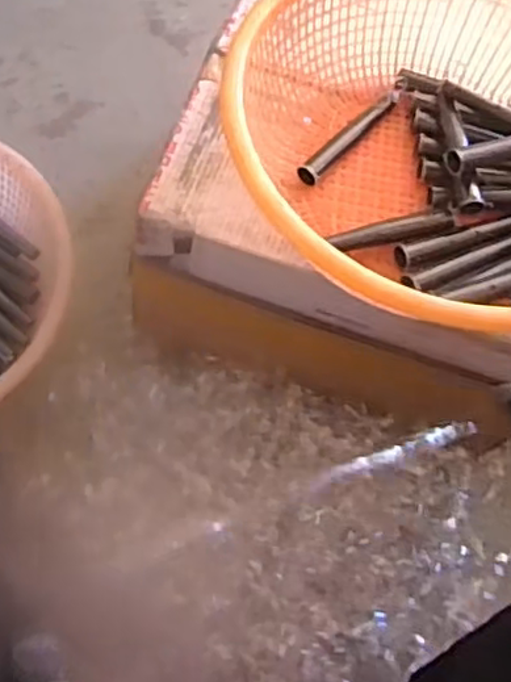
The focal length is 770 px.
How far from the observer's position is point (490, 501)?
0.949 m

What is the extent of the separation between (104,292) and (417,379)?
0.398 metres

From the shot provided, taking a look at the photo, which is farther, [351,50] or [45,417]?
[45,417]

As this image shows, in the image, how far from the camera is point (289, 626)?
0.791 m

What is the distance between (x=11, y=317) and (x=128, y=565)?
0.353 metres

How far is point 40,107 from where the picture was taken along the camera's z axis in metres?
1.105

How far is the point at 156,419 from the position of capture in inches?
34.88

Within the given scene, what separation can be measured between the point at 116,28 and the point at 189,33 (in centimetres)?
11.9

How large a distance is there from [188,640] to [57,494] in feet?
0.763

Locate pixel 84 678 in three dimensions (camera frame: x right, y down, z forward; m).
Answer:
(-0.175, 0.336, 0.814)

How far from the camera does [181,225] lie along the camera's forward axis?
72.6 cm

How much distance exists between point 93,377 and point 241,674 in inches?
14.64

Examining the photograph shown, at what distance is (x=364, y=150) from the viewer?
30.79 inches

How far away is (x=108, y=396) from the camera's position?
3.072ft

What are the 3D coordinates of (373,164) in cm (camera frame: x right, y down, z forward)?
(11.8, -18.0, 77.9)

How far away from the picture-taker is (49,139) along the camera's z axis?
1.083 m

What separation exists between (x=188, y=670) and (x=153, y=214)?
42.4cm

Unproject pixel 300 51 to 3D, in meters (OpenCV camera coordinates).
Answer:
(0.045, -0.297, 0.769)

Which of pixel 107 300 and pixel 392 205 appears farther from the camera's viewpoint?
pixel 107 300

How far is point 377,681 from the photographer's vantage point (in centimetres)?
85.7
